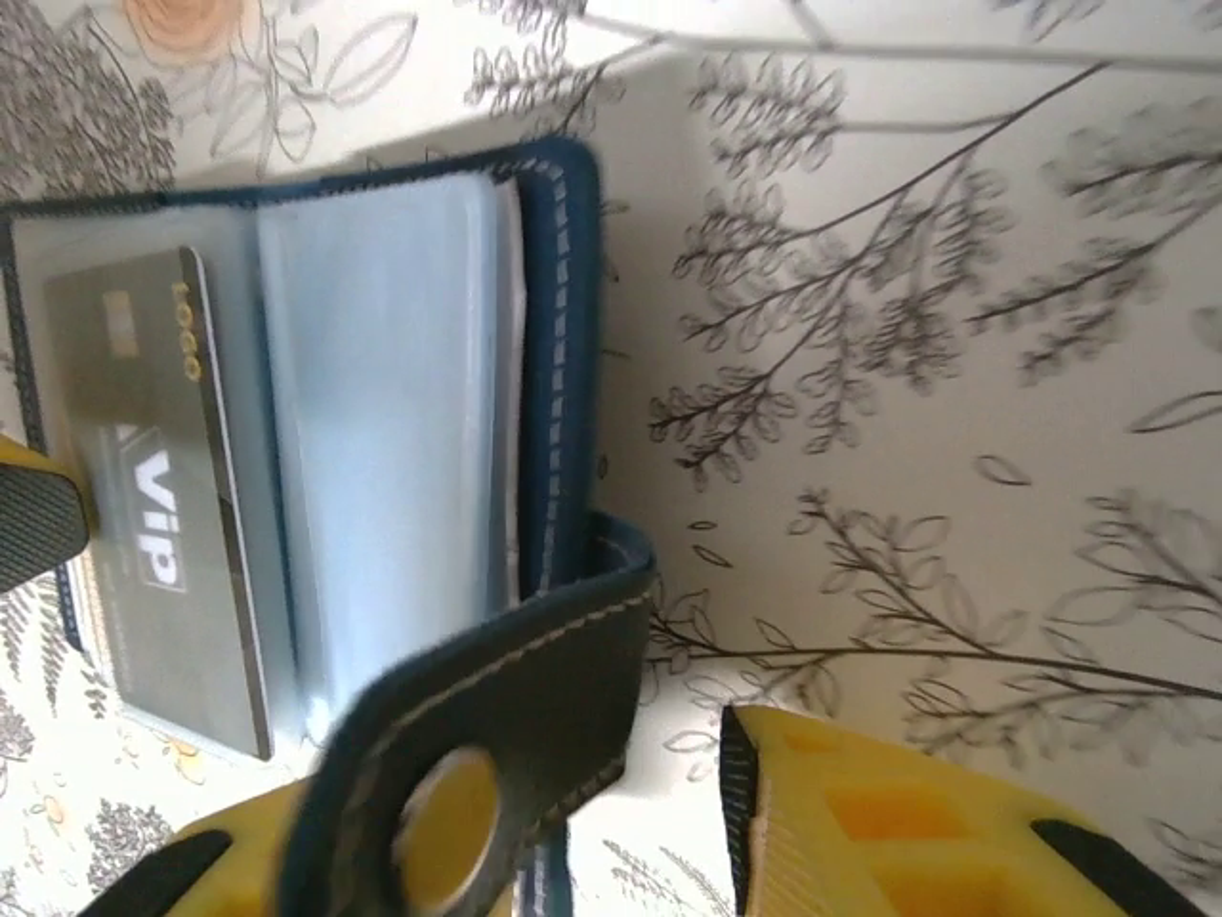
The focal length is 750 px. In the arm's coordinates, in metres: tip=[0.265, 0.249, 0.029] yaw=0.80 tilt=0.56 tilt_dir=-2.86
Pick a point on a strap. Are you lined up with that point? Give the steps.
Strap: at (482, 740)
Spot straight below the gripper: (626, 742)
Error right in the picture ~ -0.001 m
Error up in the picture ~ 0.013 m
Picture right, in the arm's axes = (cos(yaw), sin(yaw)) = (cos(0.80), sin(0.80)) = (0.697, 0.717)
Picture up, in the arm's axes = (-sin(yaw), cos(yaw)) = (-0.717, 0.697)
Move = error right * picture right + error up * picture up = -0.001 * (0.697, 0.717) + 0.013 * (-0.717, 0.697) = (-0.010, 0.008) m
New position = tip + move = (0.265, 0.249) + (-0.010, 0.008) = (0.255, 0.257) m
Length of the move = sqrt((-0.010)**2 + 0.008**2) = 0.013 m
Lined up (within 0.02 m)? 0.013 < 0.02, so yes
